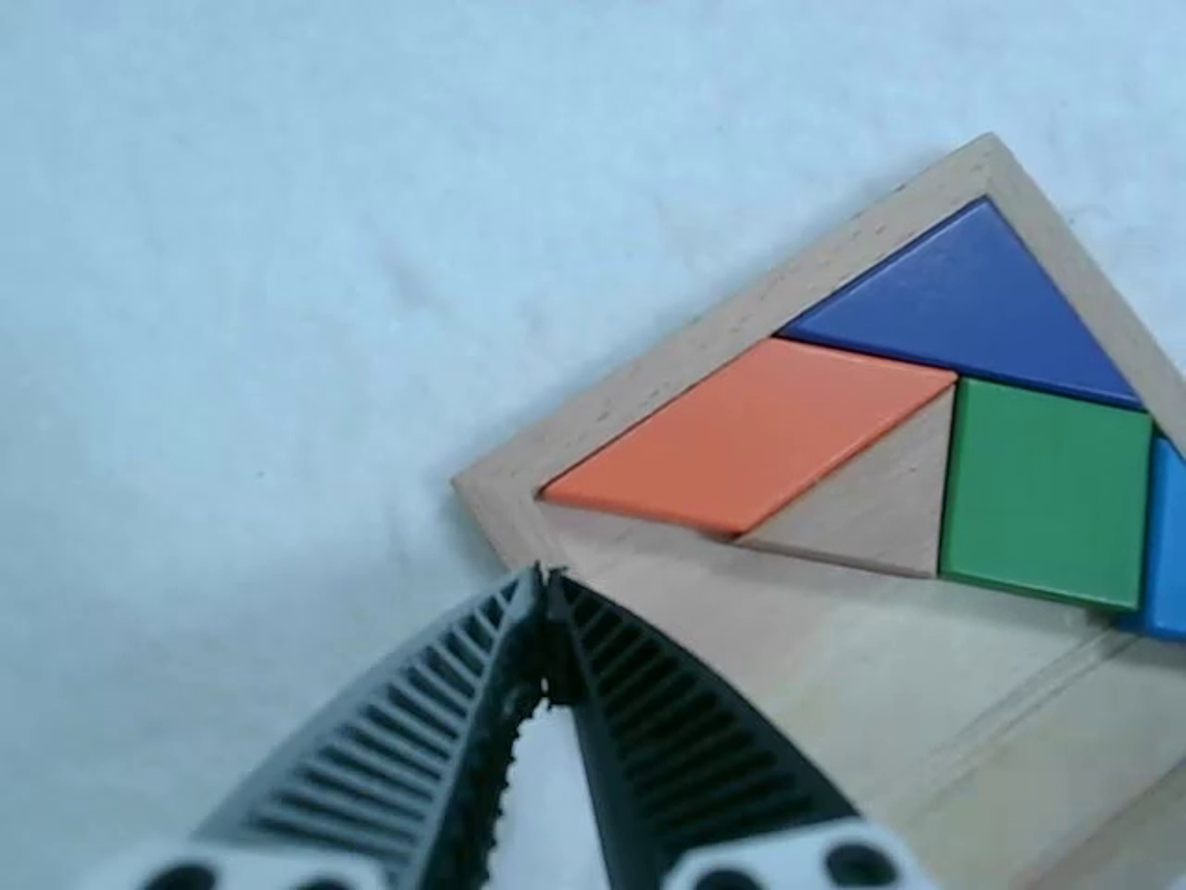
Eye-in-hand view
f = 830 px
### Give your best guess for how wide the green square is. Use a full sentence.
The green square has a width of 3.4 cm.

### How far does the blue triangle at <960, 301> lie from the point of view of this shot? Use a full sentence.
The depth of the blue triangle at <960, 301> is 14.9 cm.

